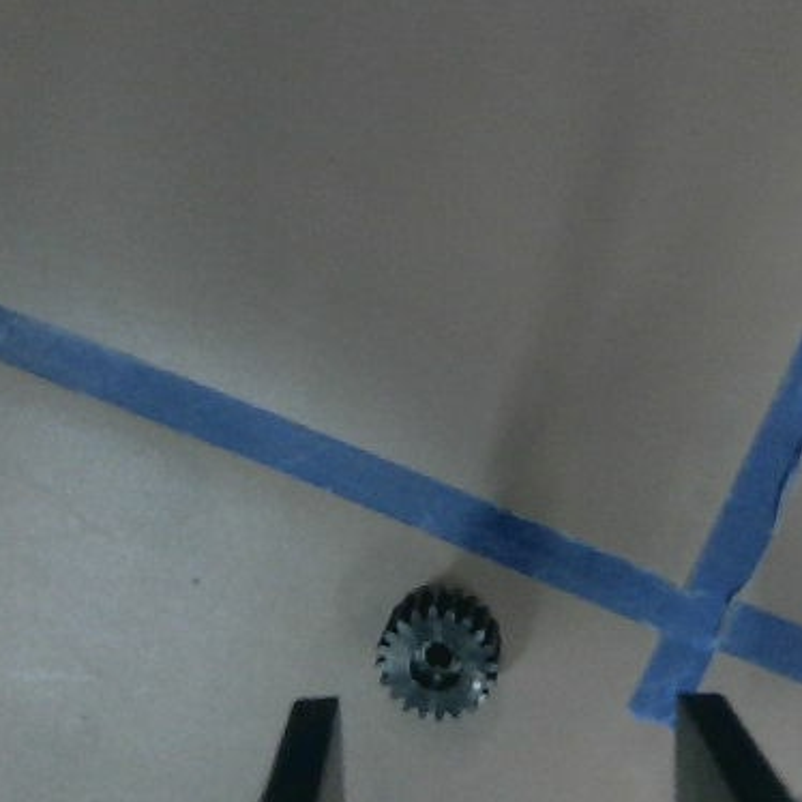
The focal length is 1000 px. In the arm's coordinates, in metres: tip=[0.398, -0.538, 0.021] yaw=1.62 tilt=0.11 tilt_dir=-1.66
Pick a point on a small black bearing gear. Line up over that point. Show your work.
Small black bearing gear: at (434, 655)
Spot straight below the gripper: (512, 686)
Gap right in the image ≈ -0.014 m
Gap up in the image ≈ 0.008 m
Image right, in the arm's axes = (cos(yaw), sin(yaw)) = (cos(1.62), sin(1.62)) = (-0.049, 0.999)
Image up, in the arm's axes = (-sin(yaw), cos(yaw)) = (-0.999, -0.049)
Move = gap right × image right + gap up × image up = -0.014 × (-0.049, 0.999) + 0.008 × (-0.999, -0.049) = (-0.007, -0.014) m
Target = tip + move = (0.398, -0.538) + (-0.007, -0.014) = (0.391, -0.552) m
Distance to move = √((-0.007)² + (-0.014)²) = 0.016 m
Lined up to begin with (within 0.02 m)? 0.016 < 0.02, so yes
